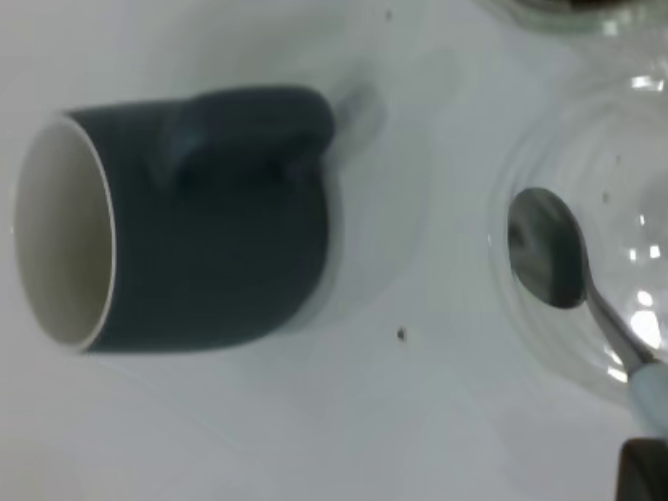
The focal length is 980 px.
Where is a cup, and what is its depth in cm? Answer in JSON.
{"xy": [171, 218], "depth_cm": 30.6}
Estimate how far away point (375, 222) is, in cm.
33.8
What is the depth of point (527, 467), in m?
0.29
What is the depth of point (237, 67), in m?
0.39
